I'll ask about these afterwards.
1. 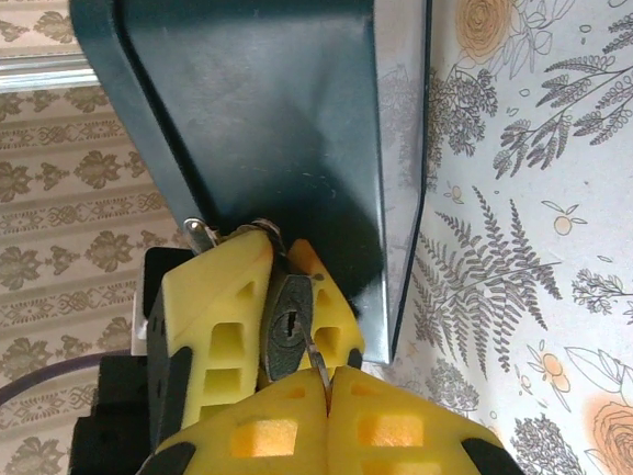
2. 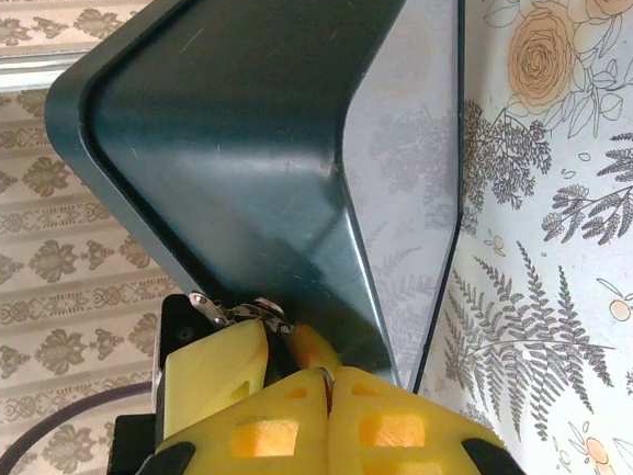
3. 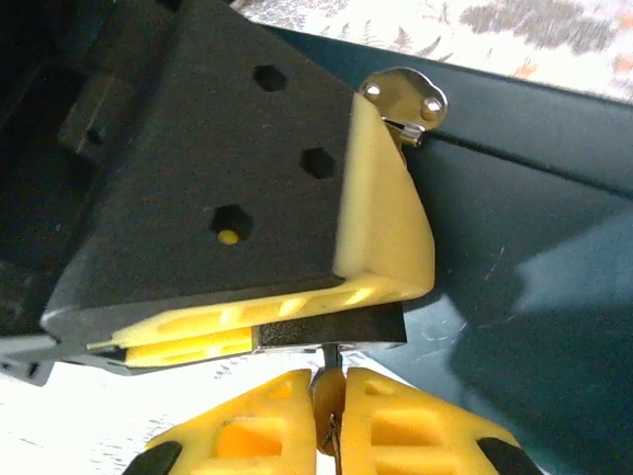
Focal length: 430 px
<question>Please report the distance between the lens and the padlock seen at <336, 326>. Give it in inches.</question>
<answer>~3.3 in</answer>
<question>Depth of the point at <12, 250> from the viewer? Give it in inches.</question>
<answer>~2.2 in</answer>
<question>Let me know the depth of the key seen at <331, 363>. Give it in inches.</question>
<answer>~3.4 in</answer>
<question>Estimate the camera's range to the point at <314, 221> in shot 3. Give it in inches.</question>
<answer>~2.5 in</answer>
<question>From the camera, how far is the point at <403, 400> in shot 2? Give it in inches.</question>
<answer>~3.0 in</answer>
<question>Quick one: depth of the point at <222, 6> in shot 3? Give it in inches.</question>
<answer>~2.9 in</answer>
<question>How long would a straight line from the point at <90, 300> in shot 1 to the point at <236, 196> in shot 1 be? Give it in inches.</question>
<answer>~25.1 in</answer>
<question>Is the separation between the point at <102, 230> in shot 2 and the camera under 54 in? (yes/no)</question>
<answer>yes</answer>
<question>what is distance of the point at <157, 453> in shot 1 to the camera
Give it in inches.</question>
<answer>~2.5 in</answer>
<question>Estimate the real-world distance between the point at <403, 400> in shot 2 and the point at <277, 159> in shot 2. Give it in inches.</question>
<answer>~2.0 in</answer>
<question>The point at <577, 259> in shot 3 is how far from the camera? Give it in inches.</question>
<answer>~3.4 in</answer>
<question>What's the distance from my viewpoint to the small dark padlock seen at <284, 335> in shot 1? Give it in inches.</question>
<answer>~4.9 in</answer>
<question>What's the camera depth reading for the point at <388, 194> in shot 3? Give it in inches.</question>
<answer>~2.9 in</answer>
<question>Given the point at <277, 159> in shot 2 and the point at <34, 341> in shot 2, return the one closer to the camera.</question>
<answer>the point at <277, 159> in shot 2</answer>
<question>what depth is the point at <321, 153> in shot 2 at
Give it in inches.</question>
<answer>~3.3 in</answer>
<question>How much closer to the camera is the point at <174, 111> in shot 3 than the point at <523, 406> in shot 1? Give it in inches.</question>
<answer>6.2 in</answer>
